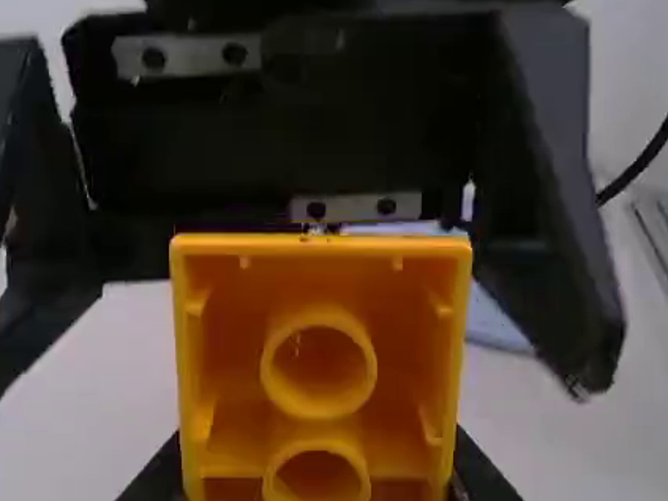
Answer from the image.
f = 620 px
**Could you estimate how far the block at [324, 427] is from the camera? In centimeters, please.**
7.3cm

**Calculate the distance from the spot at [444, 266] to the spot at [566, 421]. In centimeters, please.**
48.0cm

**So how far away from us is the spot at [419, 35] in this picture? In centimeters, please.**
13.7cm

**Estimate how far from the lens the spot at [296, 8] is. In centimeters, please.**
14.3cm

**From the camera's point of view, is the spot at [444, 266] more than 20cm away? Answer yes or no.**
no

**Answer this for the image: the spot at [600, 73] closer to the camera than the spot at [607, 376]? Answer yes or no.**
no

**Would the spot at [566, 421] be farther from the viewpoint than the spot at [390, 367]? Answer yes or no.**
yes

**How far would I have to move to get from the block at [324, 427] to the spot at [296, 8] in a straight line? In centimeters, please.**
10.5cm

